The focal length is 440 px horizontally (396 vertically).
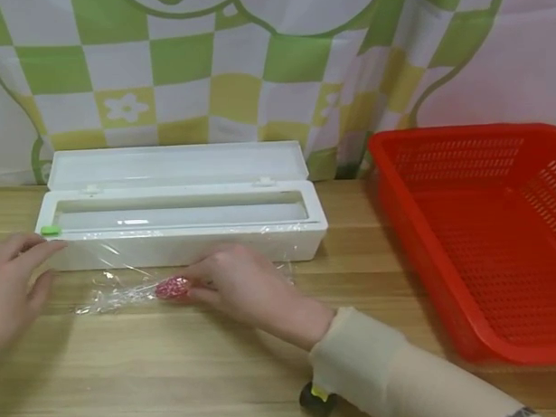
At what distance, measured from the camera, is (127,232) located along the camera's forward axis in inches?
19.19

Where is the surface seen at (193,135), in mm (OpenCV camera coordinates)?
(-121, -117, 632)

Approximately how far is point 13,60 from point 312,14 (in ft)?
1.08

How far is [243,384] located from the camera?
46.3cm

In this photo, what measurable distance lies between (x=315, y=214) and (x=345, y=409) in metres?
0.23

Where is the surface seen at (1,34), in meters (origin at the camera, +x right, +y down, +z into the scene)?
(-0.285, -0.203, 0.417)

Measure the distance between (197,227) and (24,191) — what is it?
12.38 inches

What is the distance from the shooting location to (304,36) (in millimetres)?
511

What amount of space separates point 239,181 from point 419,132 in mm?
252

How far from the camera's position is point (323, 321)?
0.41 meters

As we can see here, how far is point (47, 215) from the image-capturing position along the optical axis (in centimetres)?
48.7

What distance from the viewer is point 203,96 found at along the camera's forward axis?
1.901 feet

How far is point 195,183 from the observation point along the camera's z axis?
1.823ft

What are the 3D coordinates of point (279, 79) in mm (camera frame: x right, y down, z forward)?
(1, -173, 552)

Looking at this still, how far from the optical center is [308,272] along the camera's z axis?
0.58m

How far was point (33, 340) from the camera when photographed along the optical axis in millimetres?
445

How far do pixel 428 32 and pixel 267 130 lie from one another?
21.3 centimetres

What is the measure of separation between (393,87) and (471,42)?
0.307 ft
